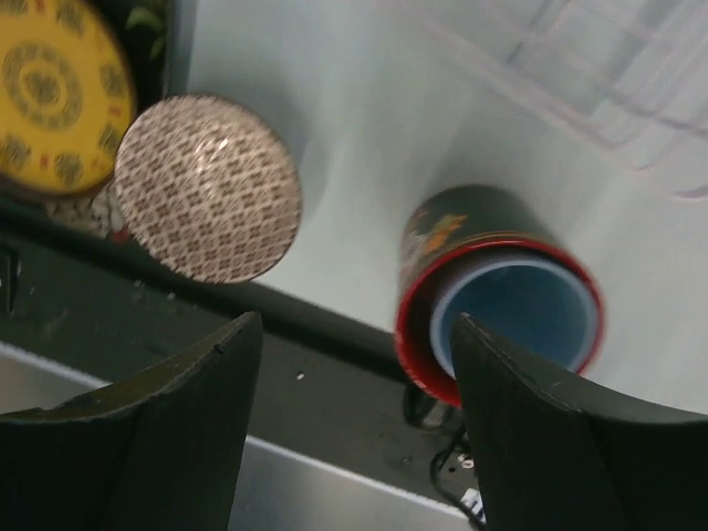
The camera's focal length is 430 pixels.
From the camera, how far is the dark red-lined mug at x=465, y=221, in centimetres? 22.9
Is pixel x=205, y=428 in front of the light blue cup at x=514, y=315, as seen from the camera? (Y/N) Y
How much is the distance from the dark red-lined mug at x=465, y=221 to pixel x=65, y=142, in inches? 11.1
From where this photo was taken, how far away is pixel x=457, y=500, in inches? 16.0
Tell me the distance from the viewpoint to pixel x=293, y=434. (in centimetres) 40.7
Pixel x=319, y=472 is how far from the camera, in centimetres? 42.4
